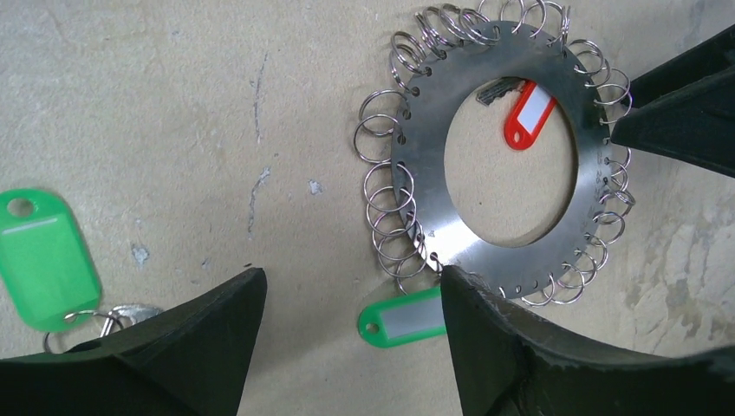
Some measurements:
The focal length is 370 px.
Q1. Does the gripper undershoot the red-tagged key with its fingertips when it advances 5.1 centimetres in its pointing direction?
A1. Yes

Q2. Which direction, right or left, would a robot push the red-tagged key to get it to the green tag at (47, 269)?
A2. left

Q3. With respect to the red-tagged key, where is the green tag in depth from the camera: farther or closer?
A3. closer

